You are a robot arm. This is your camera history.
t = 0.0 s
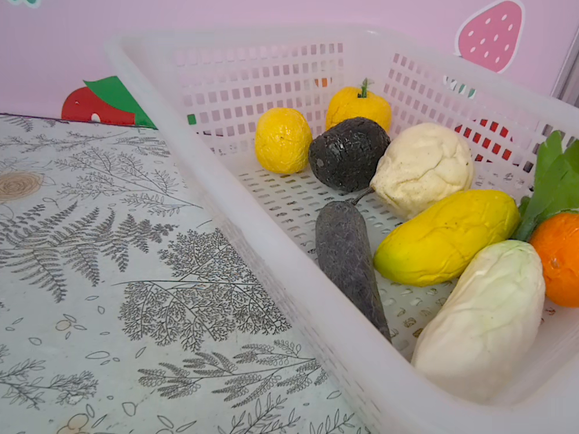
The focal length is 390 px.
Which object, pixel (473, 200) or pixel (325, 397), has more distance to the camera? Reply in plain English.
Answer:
Pixel (473, 200) is further away.
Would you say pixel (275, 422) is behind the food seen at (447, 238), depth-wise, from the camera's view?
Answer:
No
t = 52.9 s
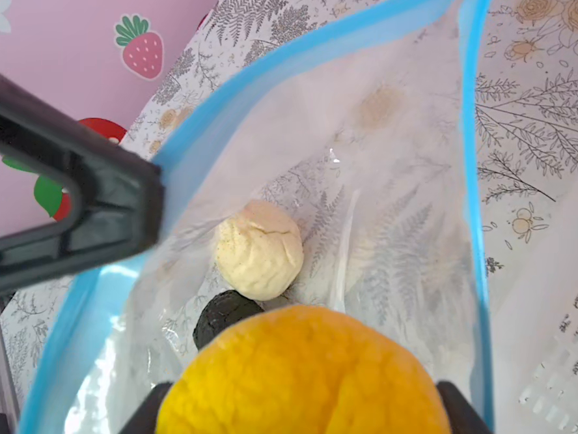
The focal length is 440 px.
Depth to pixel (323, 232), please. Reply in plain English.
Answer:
Roughly 373 millimetres from the viewpoint.
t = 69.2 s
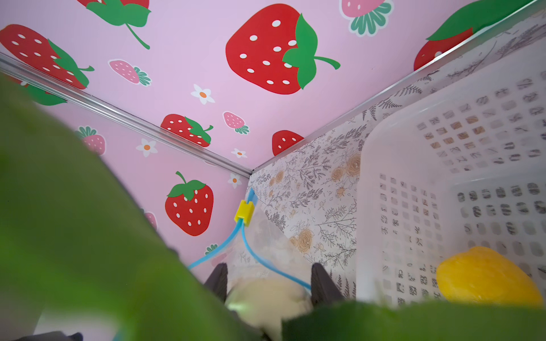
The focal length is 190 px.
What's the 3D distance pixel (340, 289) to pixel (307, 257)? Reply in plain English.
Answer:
Roughly 84 millimetres in a straight line.
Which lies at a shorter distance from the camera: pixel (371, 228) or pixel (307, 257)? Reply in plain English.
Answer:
Pixel (371, 228), it seems.
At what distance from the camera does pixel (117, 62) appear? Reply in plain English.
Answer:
Around 478 millimetres.
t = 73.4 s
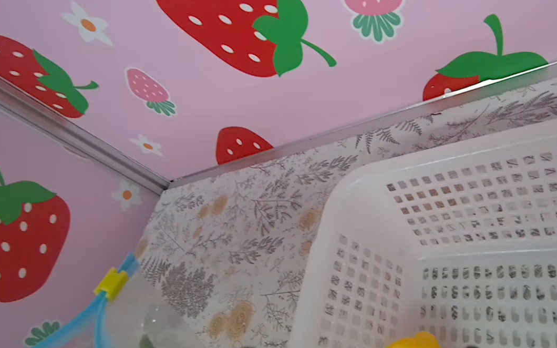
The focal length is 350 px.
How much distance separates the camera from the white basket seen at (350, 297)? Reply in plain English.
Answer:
The depth is 278 millimetres.
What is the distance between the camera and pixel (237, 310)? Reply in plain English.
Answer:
About 479 millimetres.
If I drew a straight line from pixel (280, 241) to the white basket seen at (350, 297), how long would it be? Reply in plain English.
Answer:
Looks like 217 millimetres.
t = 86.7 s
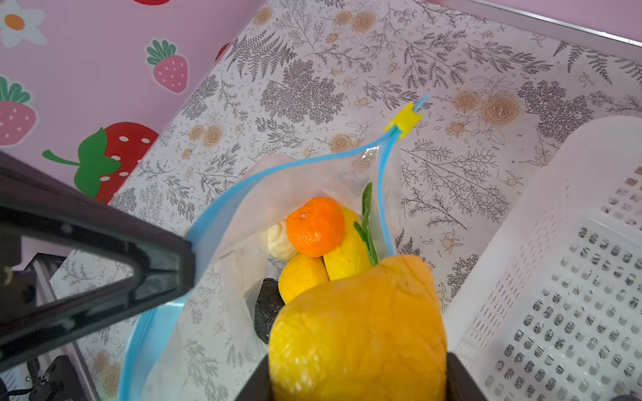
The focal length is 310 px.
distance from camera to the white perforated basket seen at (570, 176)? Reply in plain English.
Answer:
Close to 214 millimetres.
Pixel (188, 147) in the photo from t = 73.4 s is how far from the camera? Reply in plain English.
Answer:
The depth is 743 millimetres.
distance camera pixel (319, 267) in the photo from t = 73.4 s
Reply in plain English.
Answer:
276 millimetres.
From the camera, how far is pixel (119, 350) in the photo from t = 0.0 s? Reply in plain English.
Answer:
230 millimetres.
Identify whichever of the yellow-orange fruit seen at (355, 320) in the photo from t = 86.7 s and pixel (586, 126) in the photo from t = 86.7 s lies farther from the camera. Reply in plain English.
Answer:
It's pixel (586, 126) in the photo from t = 86.7 s.
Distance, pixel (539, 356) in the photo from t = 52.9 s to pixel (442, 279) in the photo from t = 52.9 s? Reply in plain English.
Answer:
roughly 126 millimetres
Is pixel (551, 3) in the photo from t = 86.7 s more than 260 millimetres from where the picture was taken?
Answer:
Yes
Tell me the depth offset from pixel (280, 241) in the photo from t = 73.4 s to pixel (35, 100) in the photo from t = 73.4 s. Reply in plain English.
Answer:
by 267 millimetres
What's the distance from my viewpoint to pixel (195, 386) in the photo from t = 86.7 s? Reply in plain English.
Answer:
Looks like 412 millimetres.
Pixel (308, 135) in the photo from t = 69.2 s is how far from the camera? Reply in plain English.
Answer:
556 millimetres.
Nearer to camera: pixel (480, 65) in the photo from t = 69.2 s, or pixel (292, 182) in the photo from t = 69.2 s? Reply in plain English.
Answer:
Going with pixel (480, 65) in the photo from t = 69.2 s.
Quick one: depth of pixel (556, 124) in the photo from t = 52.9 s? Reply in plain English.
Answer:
The depth is 288 millimetres.
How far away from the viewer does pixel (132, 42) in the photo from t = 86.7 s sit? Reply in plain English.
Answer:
It's 575 millimetres away.
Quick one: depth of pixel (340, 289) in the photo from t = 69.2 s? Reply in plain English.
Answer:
Pixel (340, 289) in the photo from t = 69.2 s sits about 292 millimetres away.
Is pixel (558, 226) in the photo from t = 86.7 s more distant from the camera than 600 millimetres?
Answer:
No
